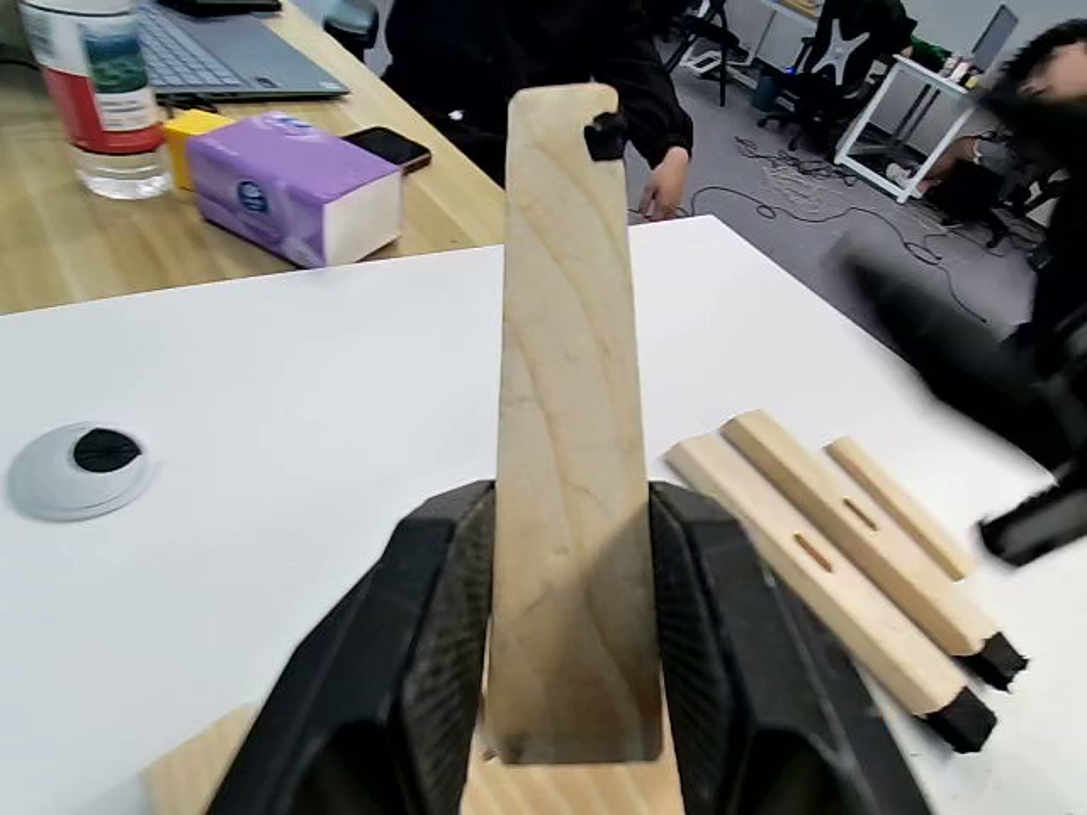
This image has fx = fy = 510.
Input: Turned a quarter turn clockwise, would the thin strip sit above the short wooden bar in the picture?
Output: no
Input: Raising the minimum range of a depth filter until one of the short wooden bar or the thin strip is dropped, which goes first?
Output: the short wooden bar
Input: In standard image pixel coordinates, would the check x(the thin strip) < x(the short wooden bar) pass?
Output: no
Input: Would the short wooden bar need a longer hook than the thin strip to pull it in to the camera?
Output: no
